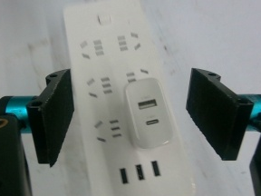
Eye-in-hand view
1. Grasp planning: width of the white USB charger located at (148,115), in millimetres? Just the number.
35
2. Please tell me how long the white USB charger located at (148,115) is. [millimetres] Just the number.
63
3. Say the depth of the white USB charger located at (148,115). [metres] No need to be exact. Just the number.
0.18
